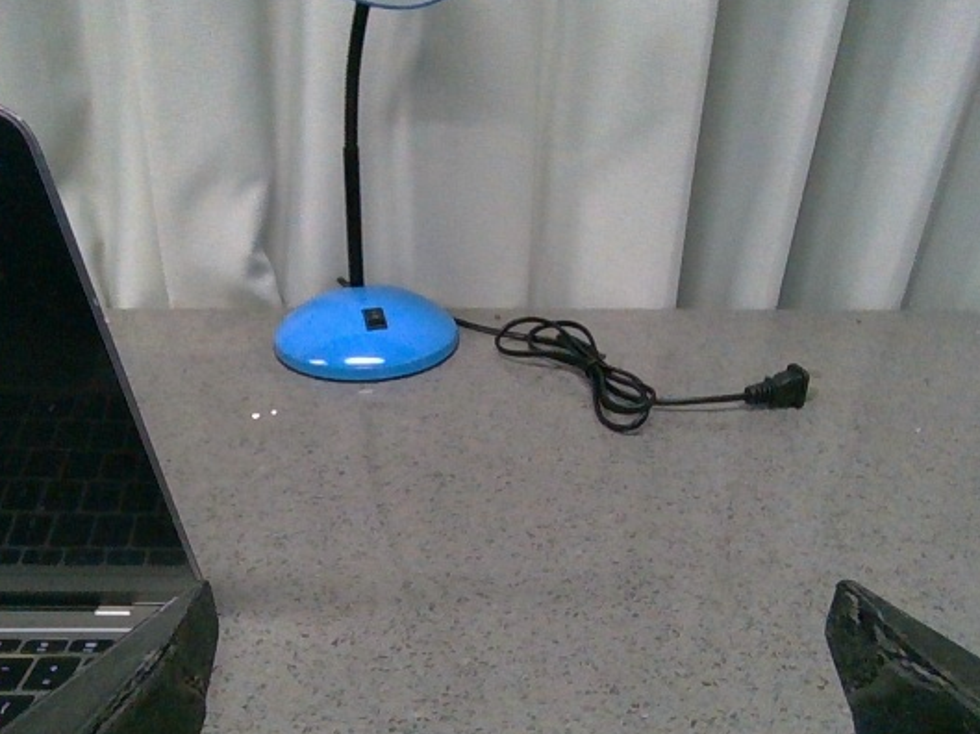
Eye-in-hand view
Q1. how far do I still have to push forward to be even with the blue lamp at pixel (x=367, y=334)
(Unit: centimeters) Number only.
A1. 42.2

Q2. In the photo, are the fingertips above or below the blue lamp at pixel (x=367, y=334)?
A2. below

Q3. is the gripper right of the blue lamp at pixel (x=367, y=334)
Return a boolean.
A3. true

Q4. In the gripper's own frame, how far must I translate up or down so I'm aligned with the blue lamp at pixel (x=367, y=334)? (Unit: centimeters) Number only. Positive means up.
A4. -13.6

